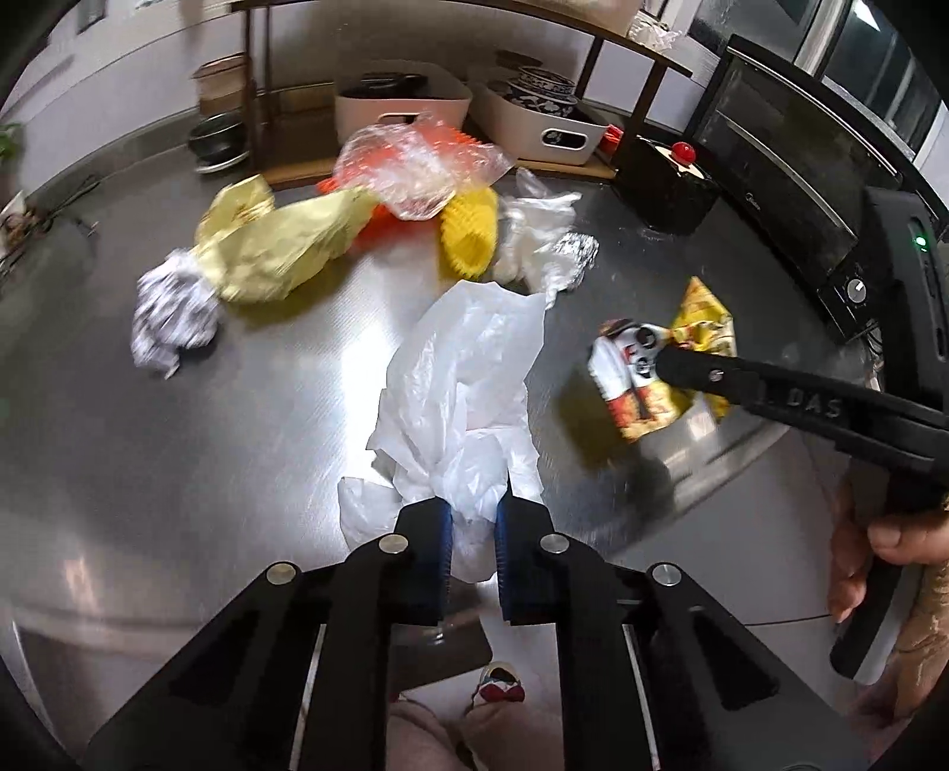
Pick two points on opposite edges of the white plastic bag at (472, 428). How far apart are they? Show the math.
Real span ≈ 5.9 cm
Edge pixels: (378, 402), (534, 445)
Span in pixels = √((534 − 378)² + (445 − 402)²) = 162 px
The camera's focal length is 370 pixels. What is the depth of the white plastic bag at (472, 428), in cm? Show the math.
Depth = focal length × real span ÷ span in pixels = 370 × 5.9 ÷ 162 = 13.5 cm
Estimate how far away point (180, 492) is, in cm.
13.6
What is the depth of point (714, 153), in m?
0.518
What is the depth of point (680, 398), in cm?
15.4
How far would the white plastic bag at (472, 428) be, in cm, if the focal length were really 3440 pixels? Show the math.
Depth = focal length × real span ÷ span in pixels = 3440 × 5.9 ÷ 162 = 125.3 cm
